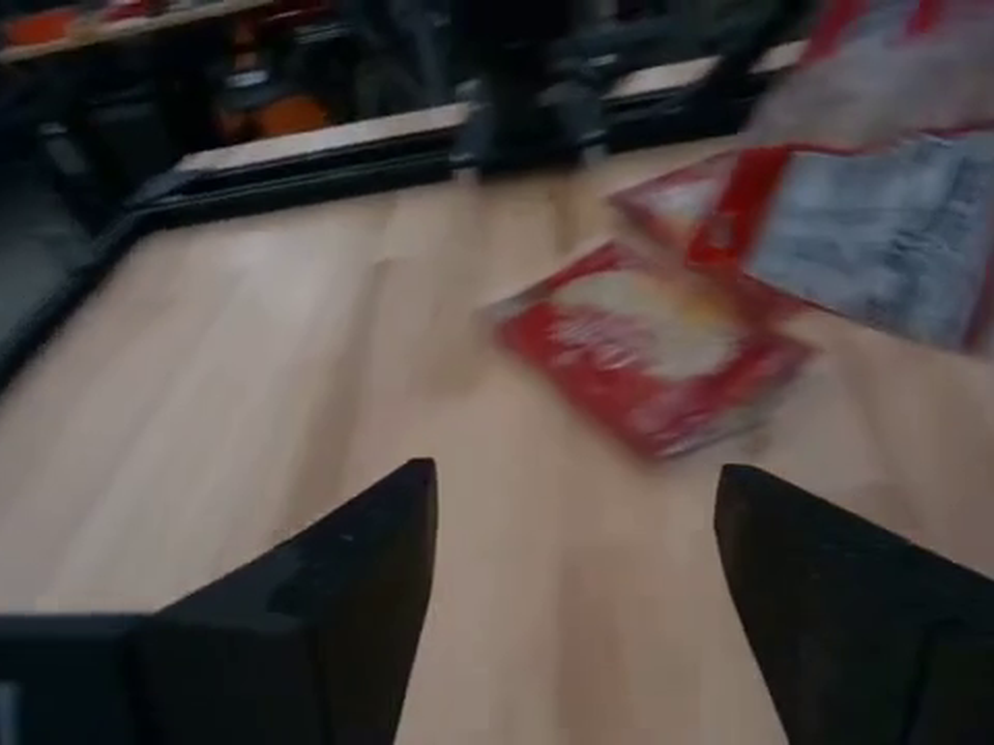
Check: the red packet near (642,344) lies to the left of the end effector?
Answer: no
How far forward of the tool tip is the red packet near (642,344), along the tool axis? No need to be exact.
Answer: about 25 cm
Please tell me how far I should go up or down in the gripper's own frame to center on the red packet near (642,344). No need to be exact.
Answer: down by 5 cm
